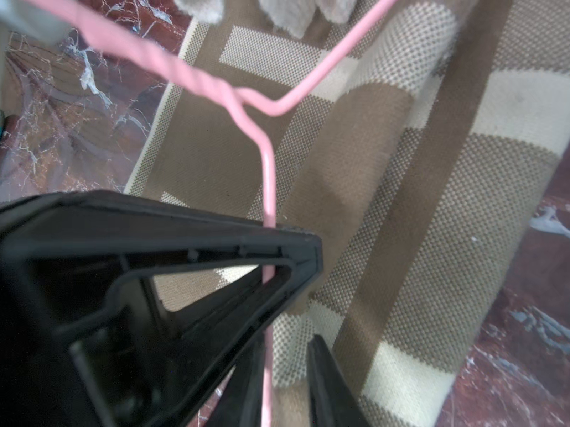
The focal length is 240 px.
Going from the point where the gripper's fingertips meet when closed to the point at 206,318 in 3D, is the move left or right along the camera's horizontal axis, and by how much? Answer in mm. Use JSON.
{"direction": "left", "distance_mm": 29}

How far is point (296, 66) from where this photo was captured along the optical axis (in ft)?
0.593

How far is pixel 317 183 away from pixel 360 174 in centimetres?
2.1

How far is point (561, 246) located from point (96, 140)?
39.4 cm

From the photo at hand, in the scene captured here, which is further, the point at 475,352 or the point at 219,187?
the point at 219,187

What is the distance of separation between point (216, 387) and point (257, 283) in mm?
33

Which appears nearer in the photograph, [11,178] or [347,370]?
[347,370]

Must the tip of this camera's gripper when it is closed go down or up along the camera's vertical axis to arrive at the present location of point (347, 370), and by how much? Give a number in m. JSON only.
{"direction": "down", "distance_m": 0.033}

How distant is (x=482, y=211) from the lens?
0.401 feet

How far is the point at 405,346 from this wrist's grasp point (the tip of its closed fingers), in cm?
7.2

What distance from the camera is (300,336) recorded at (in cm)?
13.0

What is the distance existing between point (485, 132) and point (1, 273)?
0.182m

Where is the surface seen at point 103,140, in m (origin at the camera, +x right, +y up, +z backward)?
(-0.197, 0.074, -0.258)

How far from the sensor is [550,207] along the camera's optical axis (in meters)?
0.137

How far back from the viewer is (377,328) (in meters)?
0.134

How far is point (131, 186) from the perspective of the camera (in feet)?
0.731

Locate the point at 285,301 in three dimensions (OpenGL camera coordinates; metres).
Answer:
(0.000, -0.030, -0.087)

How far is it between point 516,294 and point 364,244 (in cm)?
9.0

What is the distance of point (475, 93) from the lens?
0.130 meters

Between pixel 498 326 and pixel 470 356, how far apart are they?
0.91 inches

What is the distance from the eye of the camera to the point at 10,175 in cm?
30.8

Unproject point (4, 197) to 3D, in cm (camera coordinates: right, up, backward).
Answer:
(-36.1, 1.9, -30.6)

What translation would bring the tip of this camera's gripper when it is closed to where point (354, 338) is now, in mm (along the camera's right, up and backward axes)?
(40, -18, -43)

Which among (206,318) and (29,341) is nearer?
(29,341)

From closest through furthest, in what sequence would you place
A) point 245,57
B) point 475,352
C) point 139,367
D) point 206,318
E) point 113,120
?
1. point 139,367
2. point 206,318
3. point 475,352
4. point 245,57
5. point 113,120

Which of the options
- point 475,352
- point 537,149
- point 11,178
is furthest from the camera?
point 11,178

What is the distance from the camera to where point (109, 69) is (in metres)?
0.264
